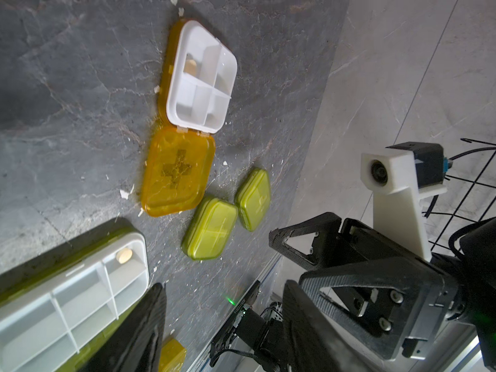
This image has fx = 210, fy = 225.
> If the gripper must move toward the yellow-green lid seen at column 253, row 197, should it shift right or left in the camera image?
[A] left
[B] right
B
> Which side of the gripper, from the camera's view, would a correct description put the yellow-green lid on, right or left?
[A] left
[B] right
B
